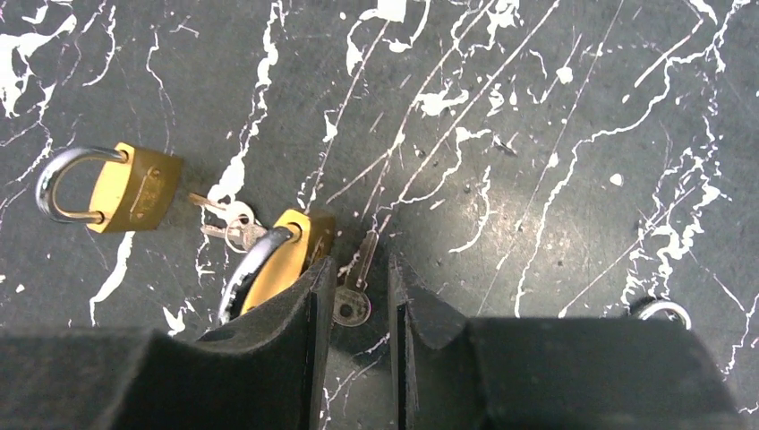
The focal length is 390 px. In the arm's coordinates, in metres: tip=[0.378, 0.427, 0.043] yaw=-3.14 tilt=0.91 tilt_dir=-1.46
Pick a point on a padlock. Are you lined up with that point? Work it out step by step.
Padlock: at (138, 179)
Spot straight below the gripper: (368, 260)
Offset right in the picture ≈ -0.090 m
Offset up in the picture ≈ 0.033 m
Picture right, in the arm's axes = (cos(yaw), sin(yaw)) = (cos(-3.14), sin(-3.14)) = (-1.000, -0.002)
Picture up, in the arm's axes = (-sin(yaw), cos(yaw)) = (0.002, -1.000)
Move = offset right × picture right + offset up × picture up = -0.090 × (-1.000, -0.002) + 0.033 × (0.002, -1.000) = (0.090, -0.033) m
Target = tip + move = (0.378, 0.427) + (0.090, -0.033) = (0.468, 0.394) m
Length of the move = √(0.090² + (-0.033)²) = 0.096 m
Lined up (within 0.02 m)? 0.096 ≥ 0.02, so no
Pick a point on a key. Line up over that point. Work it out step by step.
Key: at (352, 313)
Spot straight below the gripper: (368, 260)
Offset right in the picture ≈ -0.008 m
Offset up in the picture ≈ -0.024 m
Picture right, in the arm's axes = (cos(yaw), sin(yaw)) = (cos(-3.14), sin(-3.14)) = (-1.000, -0.002)
Picture up, in the arm's axes = (-sin(yaw), cos(yaw)) = (0.002, -1.000)
Move = offset right × picture right + offset up × picture up = -0.008 × (-1.000, -0.002) + (-0.024) × (0.002, -1.000) = (0.008, 0.024) m
Target = tip + move = (0.378, 0.427) + (0.008, 0.024) = (0.386, 0.451) m
Length of the move = √(0.008² + 0.024²) = 0.025 m
Lined up already (within 0.02 m)? 0.025 ≥ 0.02, so no
